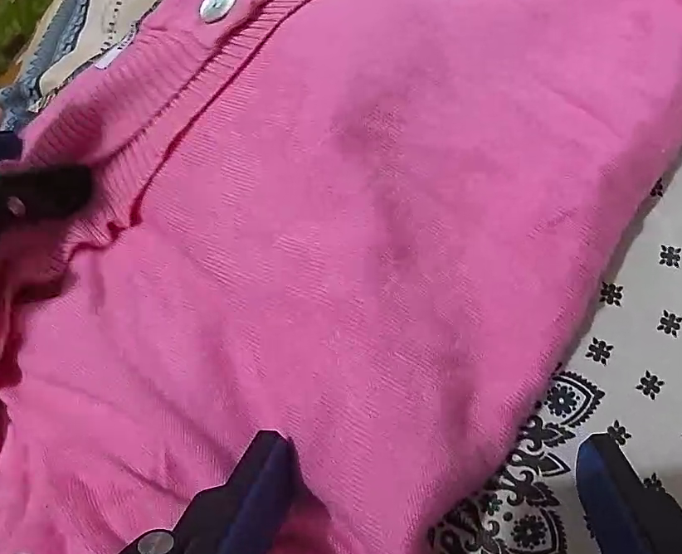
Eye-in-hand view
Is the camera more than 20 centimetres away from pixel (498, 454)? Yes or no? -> No.
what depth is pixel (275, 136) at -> 15.6 centimetres.
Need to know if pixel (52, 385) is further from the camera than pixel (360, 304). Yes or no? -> Yes.
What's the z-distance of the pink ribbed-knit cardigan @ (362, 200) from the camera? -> 13.4 centimetres.
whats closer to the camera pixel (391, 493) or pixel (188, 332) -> Pixel (391, 493).
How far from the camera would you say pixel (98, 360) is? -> 14.6 centimetres.
